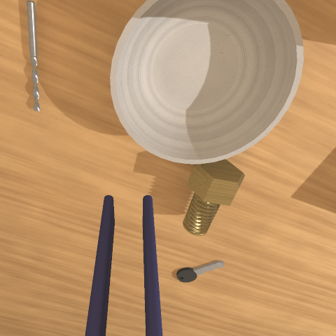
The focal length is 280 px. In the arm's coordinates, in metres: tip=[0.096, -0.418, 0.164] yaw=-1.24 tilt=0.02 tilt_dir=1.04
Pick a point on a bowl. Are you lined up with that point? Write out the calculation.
Bowl: pixel (205, 76)
Where the gripper would land: (132, 132)
Offset right in the picture: about 0.044 m
Offset up in the picture: about 0.039 m
Picture right, in the arm's axes = (cos(yaw), sin(yaw)) = (cos(-1.24), sin(-1.24)) = (0.325, -0.946)
Picture up, in the arm's axes = (-sin(yaw), cos(yaw)) = (0.946, 0.325)
Move = offset right * picture right + offset up * picture up = 0.044 * (0.325, -0.946) + 0.039 * (0.946, 0.325) = (0.051, -0.029) m
New position = tip + move = (0.096, -0.418) + (0.051, -0.029) = (0.147, -0.447) m
Distance to move = sqrt(0.051^2 + (-0.029)^2) = 0.059 m
Lined up (within 0.02 m)? 0.059 >= 0.02, so no
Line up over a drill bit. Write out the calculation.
Drill bit: pixel (33, 50)
Where the gripper would land: (132, 132)
Offset right in the picture: about -0.055 m
Offset up in the picture: about 0.053 m
Picture right, in the arm's axes = (cos(yaw), sin(yaw)) = (cos(-1.24), sin(-1.24)) = (0.325, -0.946)
Picture up, in the arm's axes = (-sin(yaw), cos(yaw)) = (0.946, 0.325)
Move = offset right * picture right + offset up * picture up = -0.055 * (0.325, -0.946) + 0.053 * (0.946, 0.325) = (0.032, 0.069) m
New position = tip + move = (0.096, -0.418) + (0.032, 0.069) = (0.128, -0.349) m
Distance to move = sqrt(0.032^2 + 0.069^2) = 0.076 m
Already lined up (within 0.02 m)? 0.076 >= 0.02, so no
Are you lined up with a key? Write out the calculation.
Key: pixel (193, 273)
Where the gripper would land: (132, 132)
Offset right in the picture: about 0.057 m
Offset up in the picture: about -0.145 m
Picture right, in the arm's axes = (cos(yaw), sin(yaw)) = (cos(-1.24), sin(-1.24)) = (0.325, -0.946)
Picture up, in the arm's axes = (-sin(yaw), cos(yaw)) = (0.946, 0.325)
Move = offset right * picture right + offset up * picture up = 0.057 * (0.325, -0.946) + (-0.145) * (0.946, 0.325) = (-0.119, -0.101) m
New position = tip + move = (0.096, -0.418) + (-0.119, -0.101) = (-0.023, -0.519) m
Distance to move = sqrt((-0.119)^2 + (-0.101)^2) = 0.156 m
Lined up (within 0.02 m)? 0.156 >= 0.02, so no
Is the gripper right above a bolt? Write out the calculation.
Bolt: pixel (211, 190)
Where the gripper would land: (132, 132)
Offset right in the picture: about 0.051 m
Offset up in the picture: about -0.024 m
Picture right, in the arm's axes = (cos(yaw), sin(yaw)) = (cos(-1.24), sin(-1.24)) = (0.325, -0.946)
Picture up, in the arm's axes = (-sin(yaw), cos(yaw)) = (0.946, 0.325)
Move = offset right * picture right + offset up * picture up = 0.051 * (0.325, -0.946) + (-0.024) * (0.946, 0.325) = (-0.006, -0.056) m
New position = tip + move = (0.096, -0.418) + (-0.006, -0.056) = (0.090, -0.474) m
Distance to move = sqrt((-0.006)^2 + (-0.056)^2) = 0.056 m
Lined up (within 0.02 m)? 0.056 >= 0.02, so no
